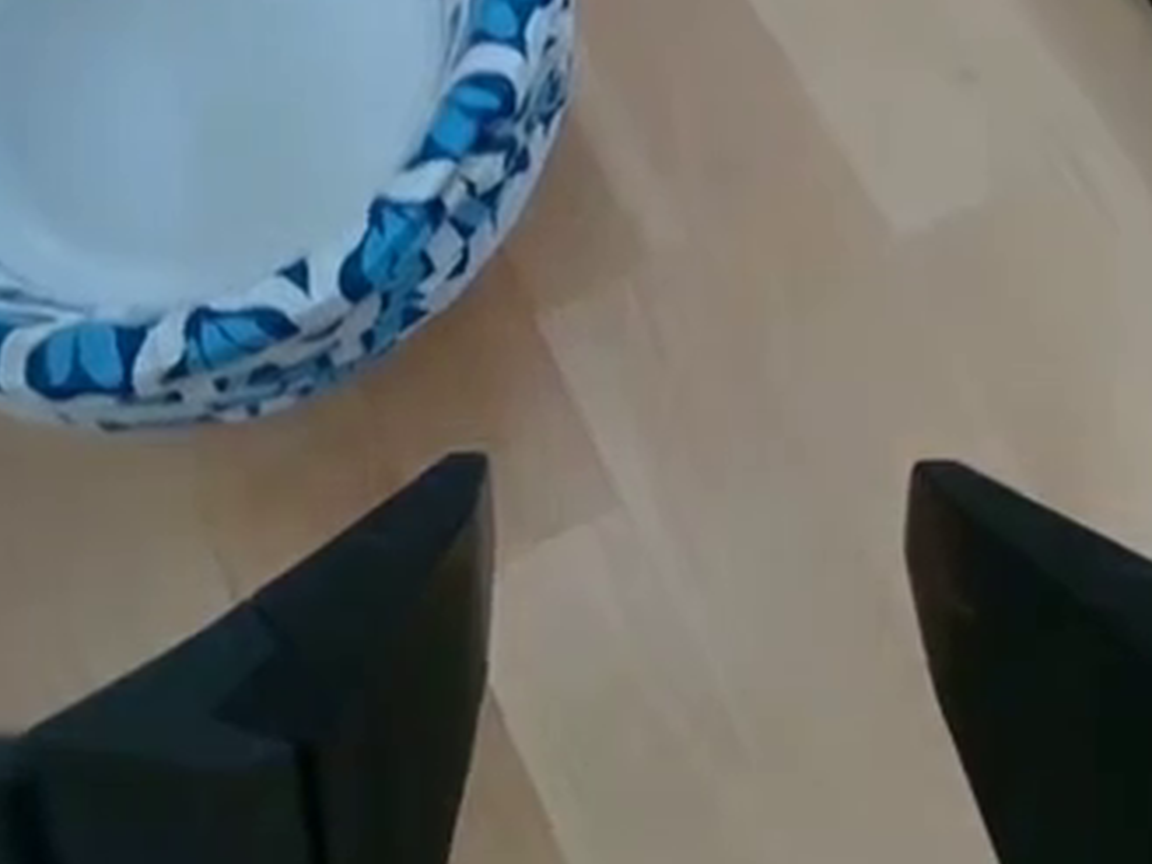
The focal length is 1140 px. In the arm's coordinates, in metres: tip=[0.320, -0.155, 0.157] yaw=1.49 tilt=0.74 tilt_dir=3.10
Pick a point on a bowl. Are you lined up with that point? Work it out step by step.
Bowl: at (148, 96)
Spot straight below the gripper: (661, 692)
Offset right in the image ≈ -0.122 m
Offset up in the image ≈ 0.135 m
Image right, in the arm's axes = (cos(yaw), sin(yaw)) = (cos(1.49), sin(1.49)) = (0.081, 0.997)
Image up, in the arm's axes = (-sin(yaw), cos(yaw)) = (-0.997, 0.081)
Move = offset right × image right + offset up × image up = -0.122 × (0.081, 0.997) + 0.135 × (-0.997, 0.081) = (-0.144, -0.111) m
Goal = tip + move = (0.320, -0.155) + (-0.144, -0.111) = (0.176, -0.266) m
Length of the move = √((-0.144)² + (-0.111)²) = 0.182 m
Lined up (within 0.02 m)? 0.182 ≥ 0.02, so no
